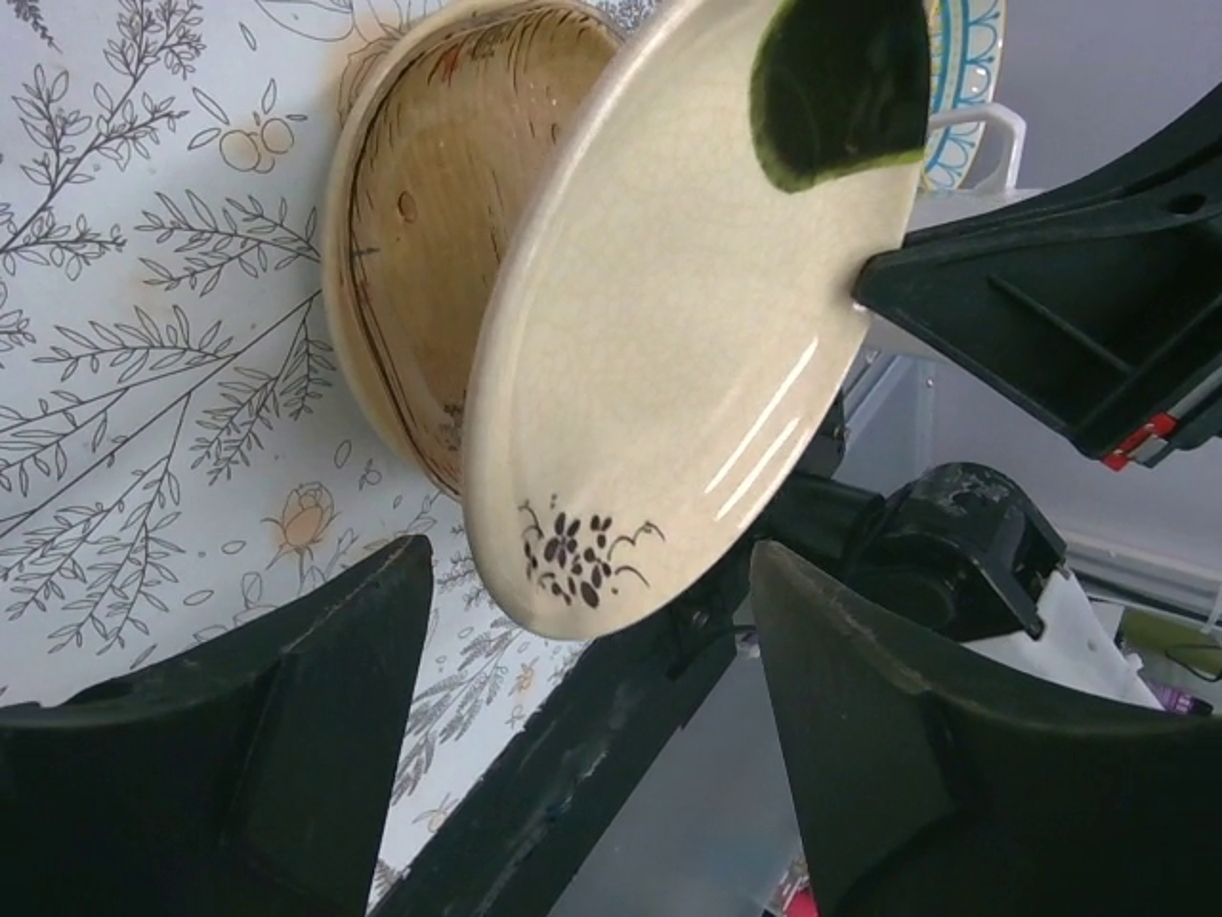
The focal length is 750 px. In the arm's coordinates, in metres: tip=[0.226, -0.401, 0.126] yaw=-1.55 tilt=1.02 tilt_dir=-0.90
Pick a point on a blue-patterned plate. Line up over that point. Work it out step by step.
Blue-patterned plate: at (965, 46)
Where the gripper would land: (536, 537)
Error right in the image ≈ 0.387 m
Error up in the image ≈ 0.151 m
Image right, in the arm's axes = (cos(yaw), sin(yaw)) = (cos(-1.55), sin(-1.55)) = (0.021, -1.000)
Image up, in the arm's axes = (-sin(yaw), cos(yaw)) = (1.000, 0.021)
Move = error right × image right + error up × image up = 0.387 × (0.021, -1.000) + 0.151 × (1.000, 0.021) = (0.159, -0.384) m
New position = tip + move = (0.226, -0.401) + (0.159, -0.384) = (0.385, -0.785) m
Length of the move = √(0.159² + (-0.384)²) = 0.416 m
Lined up already (within 0.02 m)? 0.416 ≥ 0.02, so no
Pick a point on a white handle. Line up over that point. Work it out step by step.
White handle: at (1016, 149)
Where the gripper would land: (536, 537)
Error right in the image ≈ 0.282 m
Error up in the image ≈ 0.090 m
Image right, in the arm's axes = (cos(yaw), sin(yaw)) = (cos(-1.55), sin(-1.55)) = (0.021, -1.000)
Image up, in the arm's axes = (-sin(yaw), cos(yaw)) = (1.000, 0.021)
Move = error right × image right + error up × image up = 0.282 × (0.021, -1.000) + 0.090 × (1.000, 0.021) = (0.096, -0.280) m
New position = tip + move = (0.226, -0.401) + (0.096, -0.280) = (0.322, -0.681) m
Length of the move = √(0.096² + (-0.280)²) = 0.296 m
Lined up already (within 0.02 m)? 0.296 ≥ 0.02, so no
